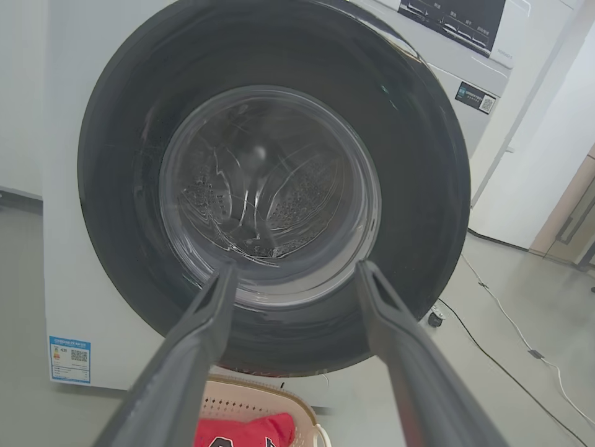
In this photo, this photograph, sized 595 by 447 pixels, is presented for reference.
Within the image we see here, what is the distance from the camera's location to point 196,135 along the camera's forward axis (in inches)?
16.73

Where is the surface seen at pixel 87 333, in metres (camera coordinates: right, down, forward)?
(-0.344, 0.181, 0.477)

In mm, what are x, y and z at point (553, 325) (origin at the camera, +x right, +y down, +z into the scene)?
(1437, 569, 1671)

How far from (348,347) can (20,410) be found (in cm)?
56.1

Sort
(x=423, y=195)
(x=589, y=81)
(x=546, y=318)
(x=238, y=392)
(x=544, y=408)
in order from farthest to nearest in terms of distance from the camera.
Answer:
(x=589, y=81)
(x=546, y=318)
(x=544, y=408)
(x=238, y=392)
(x=423, y=195)

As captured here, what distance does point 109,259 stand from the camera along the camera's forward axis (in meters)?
0.408

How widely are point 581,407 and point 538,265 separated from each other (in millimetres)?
2481

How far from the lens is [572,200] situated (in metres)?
3.180

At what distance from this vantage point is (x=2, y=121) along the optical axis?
2.758ft

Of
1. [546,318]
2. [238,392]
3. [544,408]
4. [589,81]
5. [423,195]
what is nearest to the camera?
[423,195]

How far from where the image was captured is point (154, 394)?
5.8 centimetres

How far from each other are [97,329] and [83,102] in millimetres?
347

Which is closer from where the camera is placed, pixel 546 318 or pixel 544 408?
pixel 544 408

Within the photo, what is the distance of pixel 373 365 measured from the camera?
0.872 metres

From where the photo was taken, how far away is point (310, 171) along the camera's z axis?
468mm

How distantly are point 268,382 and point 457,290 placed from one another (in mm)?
1422

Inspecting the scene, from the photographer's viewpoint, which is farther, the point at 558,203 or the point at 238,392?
the point at 558,203

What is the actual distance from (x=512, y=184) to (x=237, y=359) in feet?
11.596

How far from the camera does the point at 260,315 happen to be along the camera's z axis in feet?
1.423

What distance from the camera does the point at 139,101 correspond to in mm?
365

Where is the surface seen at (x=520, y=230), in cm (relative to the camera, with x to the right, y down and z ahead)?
(238.3, 8.1, 326.4)

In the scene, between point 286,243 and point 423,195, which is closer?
point 423,195

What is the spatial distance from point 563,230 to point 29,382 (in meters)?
4.387
